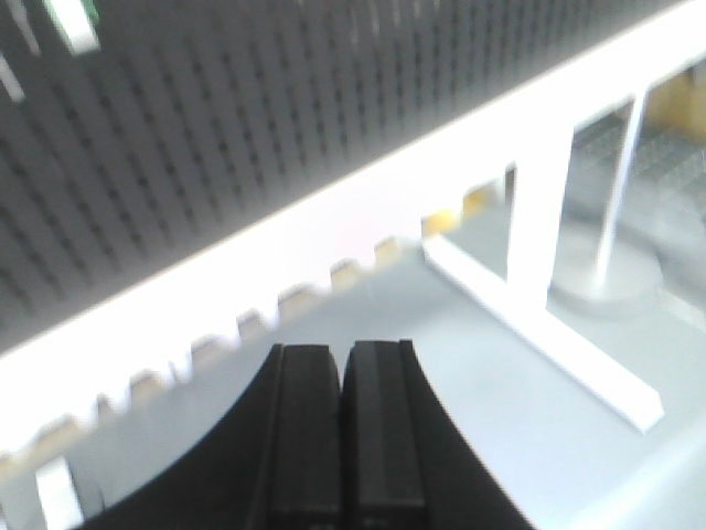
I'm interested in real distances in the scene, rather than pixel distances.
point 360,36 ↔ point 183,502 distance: 29 centimeters
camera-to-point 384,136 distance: 37 centimeters
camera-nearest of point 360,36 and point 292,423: point 292,423
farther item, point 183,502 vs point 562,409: point 562,409
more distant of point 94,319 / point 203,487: point 94,319
